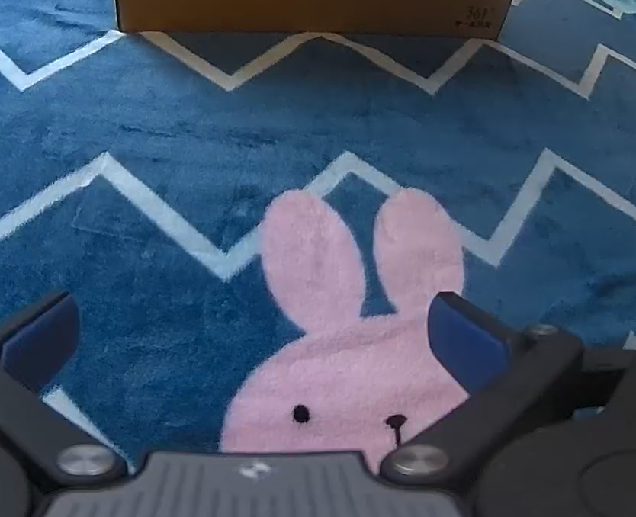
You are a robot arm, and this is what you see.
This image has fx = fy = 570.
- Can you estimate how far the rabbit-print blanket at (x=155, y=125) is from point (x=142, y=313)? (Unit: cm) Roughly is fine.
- ~14 centimeters
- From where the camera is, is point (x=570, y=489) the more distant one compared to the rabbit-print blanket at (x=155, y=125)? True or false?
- False
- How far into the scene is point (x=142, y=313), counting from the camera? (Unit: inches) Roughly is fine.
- ~11 inches
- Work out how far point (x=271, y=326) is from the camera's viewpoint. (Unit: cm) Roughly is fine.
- ~28 centimeters
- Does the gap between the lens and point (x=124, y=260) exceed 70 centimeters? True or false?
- False
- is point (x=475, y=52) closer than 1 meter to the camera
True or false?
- True
